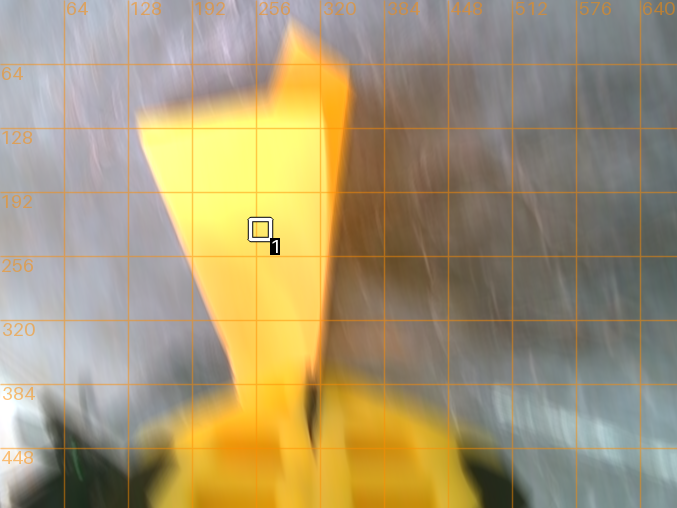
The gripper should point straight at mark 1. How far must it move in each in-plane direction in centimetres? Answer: 1.6 centimetres to the left, then 1.6 centimetres up.
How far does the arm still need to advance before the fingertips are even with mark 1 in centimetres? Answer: About 4.5 centimetres.
